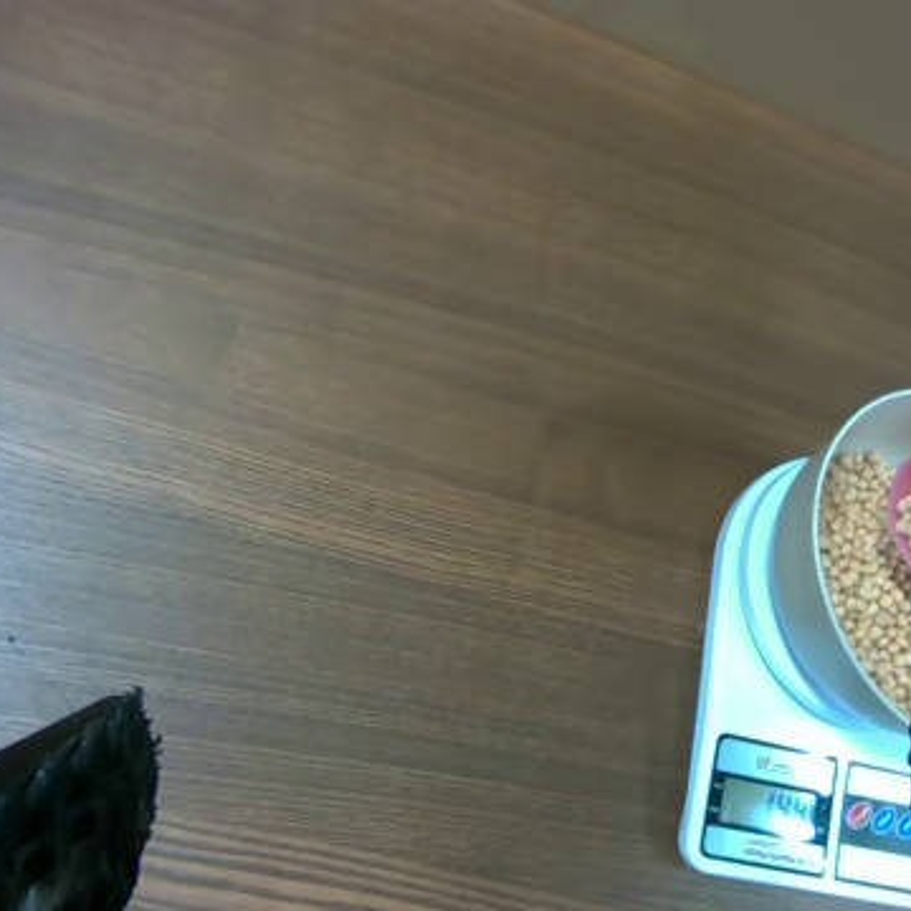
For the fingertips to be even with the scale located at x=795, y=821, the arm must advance 20.1 cm.
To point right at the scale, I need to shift 11.5 cm to the right and 25.3 cm down.
